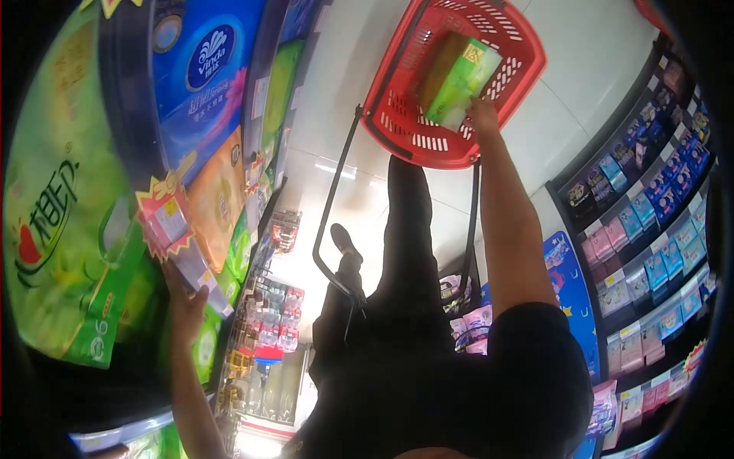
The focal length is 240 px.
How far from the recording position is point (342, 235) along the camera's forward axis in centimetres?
124.5

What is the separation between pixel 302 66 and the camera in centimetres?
59.7

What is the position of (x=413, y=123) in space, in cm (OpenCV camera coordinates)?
(14.8, -31.5, 66.3)

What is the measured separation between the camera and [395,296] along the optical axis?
20.73 inches

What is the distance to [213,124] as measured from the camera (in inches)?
11.94

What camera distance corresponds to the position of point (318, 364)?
1.726 feet

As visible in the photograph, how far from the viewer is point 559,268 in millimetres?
773

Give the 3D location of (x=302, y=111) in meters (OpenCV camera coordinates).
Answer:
(-0.263, -0.485, 0.890)

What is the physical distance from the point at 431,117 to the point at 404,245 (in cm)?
34.5

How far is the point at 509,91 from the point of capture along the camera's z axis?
41.1cm

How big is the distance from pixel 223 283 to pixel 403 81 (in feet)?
2.93

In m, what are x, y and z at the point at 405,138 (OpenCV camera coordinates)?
(0.109, -0.240, 0.602)

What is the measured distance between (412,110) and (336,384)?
0.82m

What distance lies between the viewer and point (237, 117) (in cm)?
39.5

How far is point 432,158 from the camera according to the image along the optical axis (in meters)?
0.58

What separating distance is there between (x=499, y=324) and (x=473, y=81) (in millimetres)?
537
